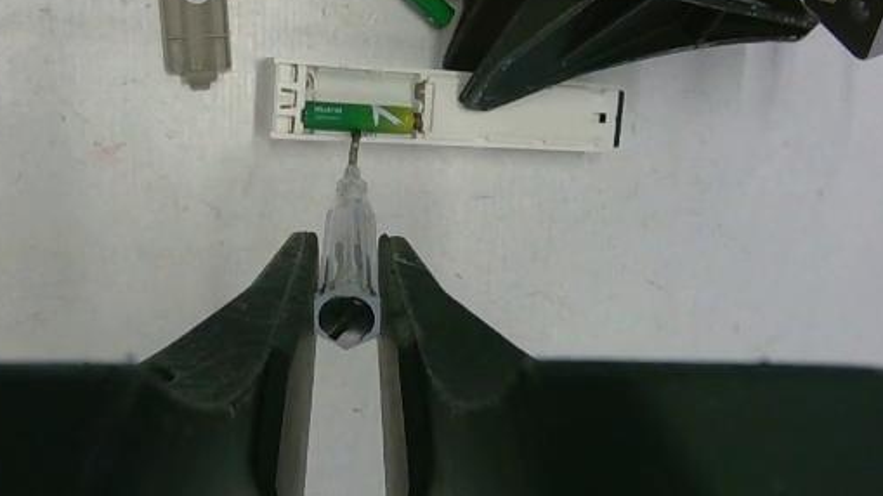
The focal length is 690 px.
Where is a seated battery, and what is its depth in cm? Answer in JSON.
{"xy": [361, 115], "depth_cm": 24.7}
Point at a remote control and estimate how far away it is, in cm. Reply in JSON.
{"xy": [503, 120], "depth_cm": 27.0}
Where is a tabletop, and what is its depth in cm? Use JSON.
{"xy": [16, 238], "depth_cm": 24.1}
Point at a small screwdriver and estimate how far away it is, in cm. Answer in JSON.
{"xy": [349, 219], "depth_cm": 14.4}
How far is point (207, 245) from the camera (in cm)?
26.2
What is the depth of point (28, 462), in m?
0.031
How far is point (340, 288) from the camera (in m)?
0.126
